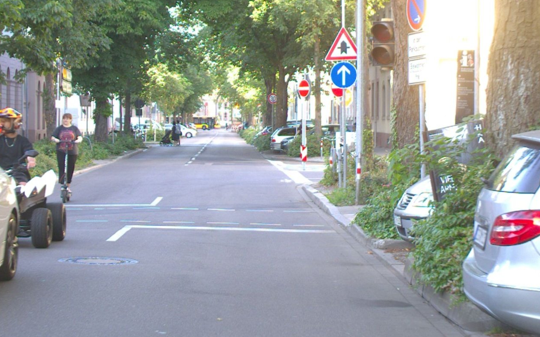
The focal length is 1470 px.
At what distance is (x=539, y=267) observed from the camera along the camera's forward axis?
8.81 m

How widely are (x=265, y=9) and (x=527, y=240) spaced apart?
2325 inches

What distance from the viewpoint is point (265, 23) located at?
69.0 meters

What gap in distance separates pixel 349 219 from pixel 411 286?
11074 mm

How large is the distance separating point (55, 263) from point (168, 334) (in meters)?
4.97

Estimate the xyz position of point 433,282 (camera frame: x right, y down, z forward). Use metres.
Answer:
(1.35, 0.93, 12.15)

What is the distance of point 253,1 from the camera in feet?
221

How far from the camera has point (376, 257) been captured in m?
17.5

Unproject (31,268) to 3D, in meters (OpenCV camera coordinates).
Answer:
(-2.28, 0.95, 14.06)

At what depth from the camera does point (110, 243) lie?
18042 mm

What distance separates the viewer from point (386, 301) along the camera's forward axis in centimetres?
1305

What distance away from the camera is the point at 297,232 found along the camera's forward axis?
21.5 meters

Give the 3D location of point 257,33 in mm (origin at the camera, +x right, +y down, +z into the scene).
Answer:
(-631, -6820, 74743)

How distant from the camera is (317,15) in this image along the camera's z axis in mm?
63756

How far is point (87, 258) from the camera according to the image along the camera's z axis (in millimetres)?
16041

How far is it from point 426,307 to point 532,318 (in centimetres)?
394
